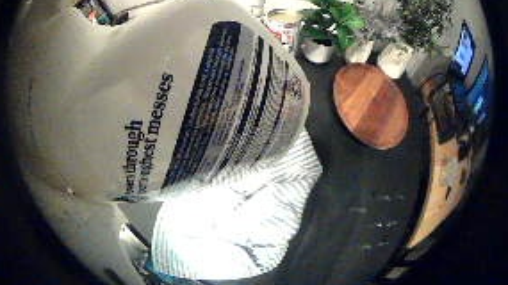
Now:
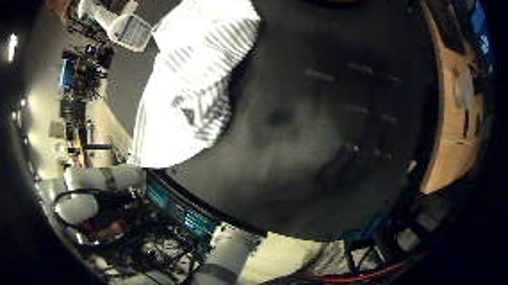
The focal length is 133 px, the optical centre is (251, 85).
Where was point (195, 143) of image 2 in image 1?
[251, 269]
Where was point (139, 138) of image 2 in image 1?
[165, 250]
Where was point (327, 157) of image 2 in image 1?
[348, 257]
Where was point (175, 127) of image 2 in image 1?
[221, 255]
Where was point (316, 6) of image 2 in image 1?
[362, 147]
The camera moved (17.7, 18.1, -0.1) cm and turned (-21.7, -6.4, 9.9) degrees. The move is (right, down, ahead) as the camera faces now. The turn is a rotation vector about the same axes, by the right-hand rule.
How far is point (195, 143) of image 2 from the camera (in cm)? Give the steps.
Same point in image 1: (251, 269)
Lens distortion: too large to triangulate
Depth by eye ≈ 22.3 cm
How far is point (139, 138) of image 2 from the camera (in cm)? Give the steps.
Same point in image 1: (165, 250)
Lens distortion: too large to triangulate
Depth by eye ≈ 26.3 cm
